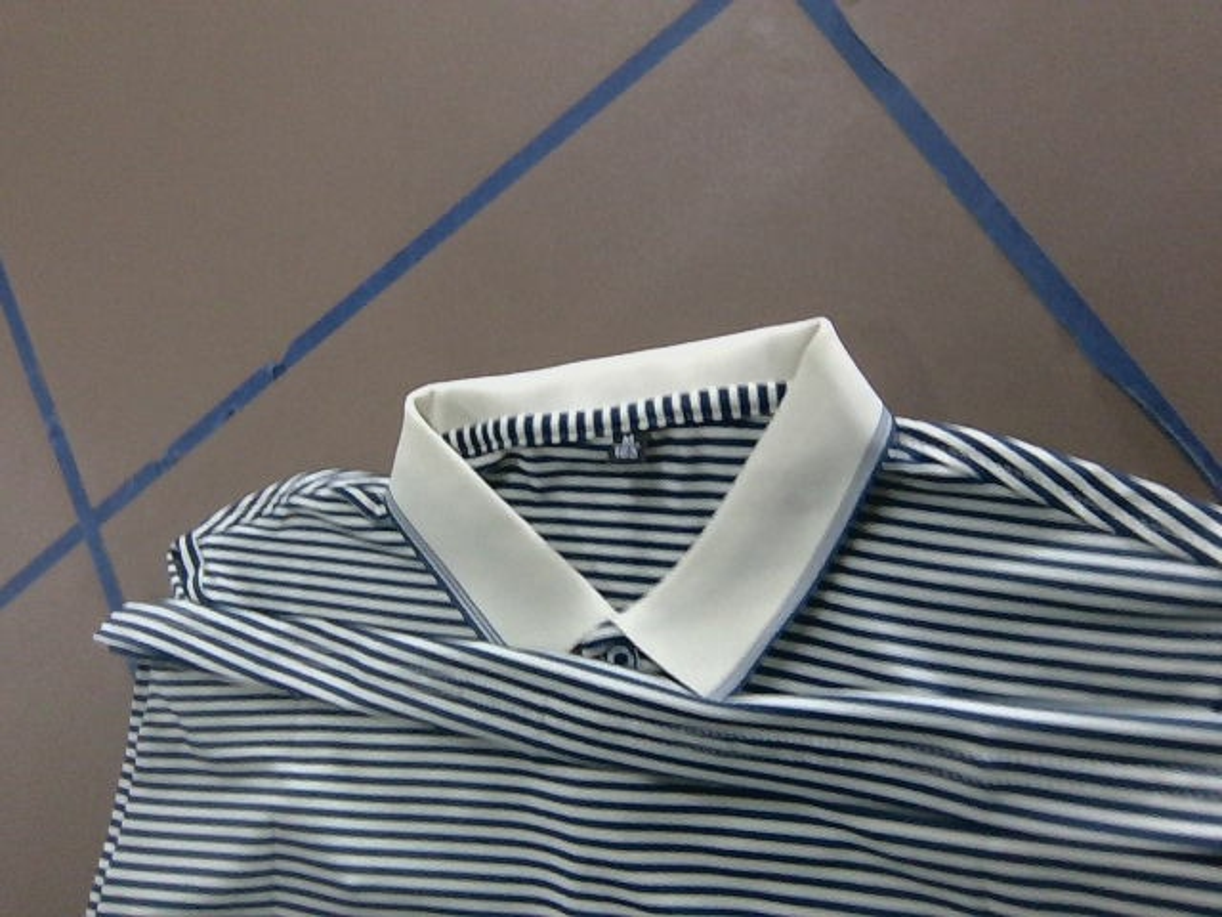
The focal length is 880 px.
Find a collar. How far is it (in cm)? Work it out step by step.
Location: (715, 612)
Opposite edges: (434, 564), (862, 491)
Span in pixels = √((862 − 434)² + (564 − 491)²) = 434 px
Actual span ≈ 16.2 cm
Distance = focal length × actual span ÷ span in pixels = 880 × 16.2 ÷ 434 = 32.8 cm
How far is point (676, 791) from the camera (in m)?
0.301
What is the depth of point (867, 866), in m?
0.274
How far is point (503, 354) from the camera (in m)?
0.353
